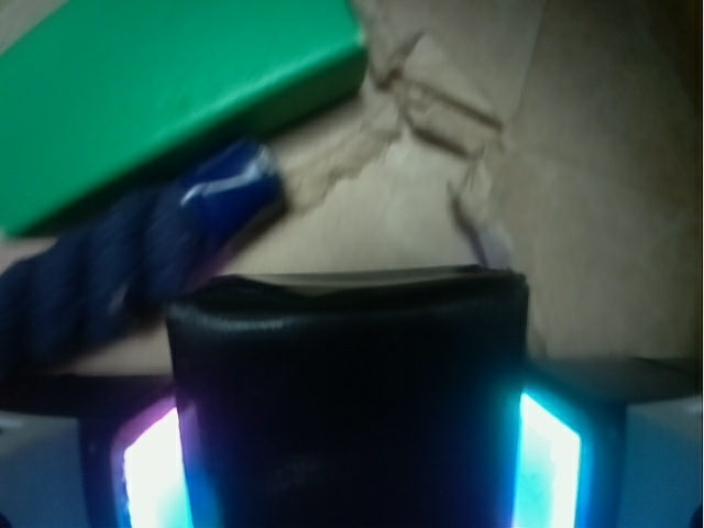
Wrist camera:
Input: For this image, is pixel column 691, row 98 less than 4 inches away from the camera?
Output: Yep
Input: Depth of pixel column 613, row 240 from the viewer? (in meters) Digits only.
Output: 0.063
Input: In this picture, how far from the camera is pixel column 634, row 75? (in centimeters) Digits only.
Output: 6.2
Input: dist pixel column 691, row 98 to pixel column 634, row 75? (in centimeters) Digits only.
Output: 1.4
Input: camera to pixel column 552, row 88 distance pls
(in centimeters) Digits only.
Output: 6.2
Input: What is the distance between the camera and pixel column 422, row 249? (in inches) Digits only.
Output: 2.5
